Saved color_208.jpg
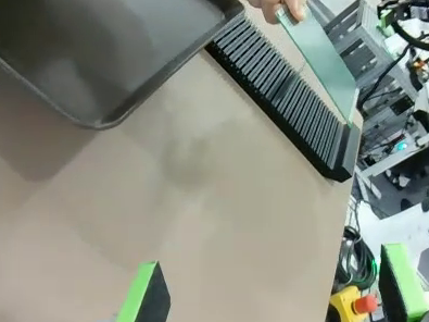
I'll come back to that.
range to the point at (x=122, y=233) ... 41.5 cm.
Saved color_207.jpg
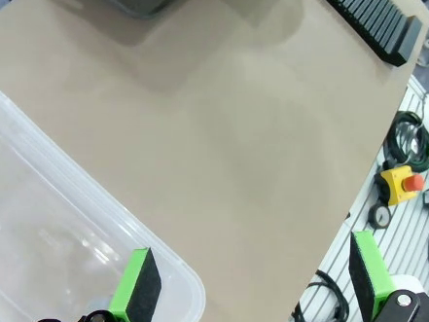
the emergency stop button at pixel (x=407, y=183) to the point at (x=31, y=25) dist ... 77.9 cm.
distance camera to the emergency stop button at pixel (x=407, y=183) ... 70.8 cm.
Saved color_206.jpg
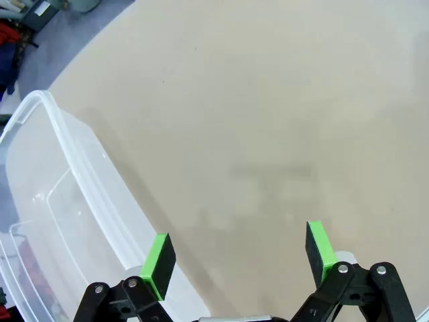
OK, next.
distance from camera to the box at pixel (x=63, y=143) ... 18.2 cm.
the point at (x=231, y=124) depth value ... 25.8 cm.
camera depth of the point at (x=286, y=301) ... 22.4 cm.
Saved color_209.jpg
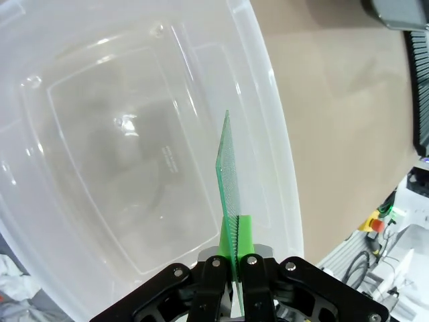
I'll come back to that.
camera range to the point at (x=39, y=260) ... 12.9 cm.
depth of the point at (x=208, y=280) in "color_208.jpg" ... 45.7 cm.
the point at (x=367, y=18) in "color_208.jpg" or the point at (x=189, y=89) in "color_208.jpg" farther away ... The point at (x=367, y=18) in "color_208.jpg".
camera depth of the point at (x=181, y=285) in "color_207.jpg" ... 33.8 cm.
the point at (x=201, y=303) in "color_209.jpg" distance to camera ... 8.3 cm.
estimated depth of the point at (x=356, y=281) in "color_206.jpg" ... 9.0 cm.
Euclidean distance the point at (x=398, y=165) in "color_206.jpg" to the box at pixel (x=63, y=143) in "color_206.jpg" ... 33.1 cm.
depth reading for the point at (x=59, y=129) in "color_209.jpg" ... 19.7 cm.
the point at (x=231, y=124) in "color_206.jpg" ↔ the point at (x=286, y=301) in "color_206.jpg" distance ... 20.1 cm.
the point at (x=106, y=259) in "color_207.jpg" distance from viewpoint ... 39.8 cm.
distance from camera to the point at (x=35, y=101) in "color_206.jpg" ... 20.8 cm.
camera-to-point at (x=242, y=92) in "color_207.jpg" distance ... 51.9 cm.
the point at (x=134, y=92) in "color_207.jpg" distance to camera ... 45.7 cm.
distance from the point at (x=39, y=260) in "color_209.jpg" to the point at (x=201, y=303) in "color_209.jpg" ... 12.5 cm.
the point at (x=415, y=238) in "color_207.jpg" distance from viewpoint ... 78.6 cm.
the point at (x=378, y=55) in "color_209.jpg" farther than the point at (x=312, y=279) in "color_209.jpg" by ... 29.1 cm.
